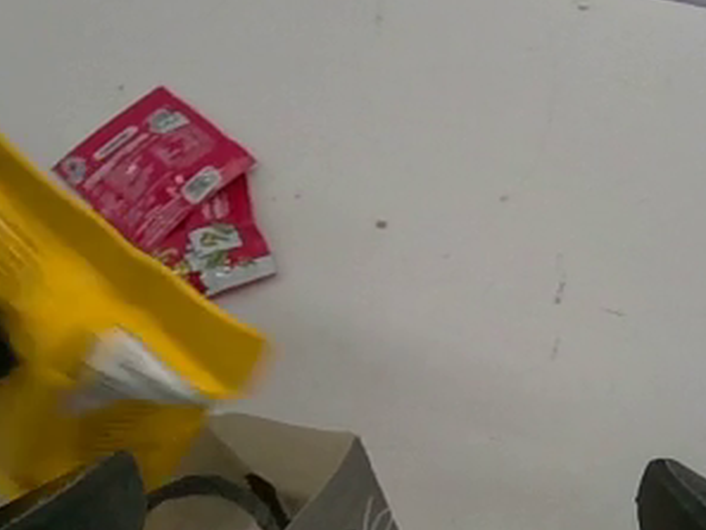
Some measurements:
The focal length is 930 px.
Tell me: the surface at (410, 329) or the surface at (51, 169), which is nearer the camera? The surface at (410, 329).
Give the depth of the surface at (421, 326) relative to the camera. Report lengths in inches. No need to be exact. Say it as you would aloud. Twenty inches.
distance camera the surface at (552, 286)
Report lengths in inches. No need to be exact. Say it as you would aloud. Twenty inches.
Depth to the surface at (483, 462), please. Report lengths in inches. No need to be exact. Say it as you would aloud. Nineteen inches.
How far is the surface at (469, 450) from me, looking through this camera in inches? No need to be exact. Say it as you would aloud. Nineteen inches.
How far is the surface at (421, 326) away from the surface at (469, 450) in inches? No need to be exact. Say it as you would aloud. Three inches.
Camera-to-surface at (650, 381) range in inches? No need to be exact. Say it as you would aloud. Nineteen inches.
Report the point-to-point distance between the surface at (552, 286) and the surface at (483, 462). Report lengths in inches. No need to be exact. Say it as you would aloud. Four inches.
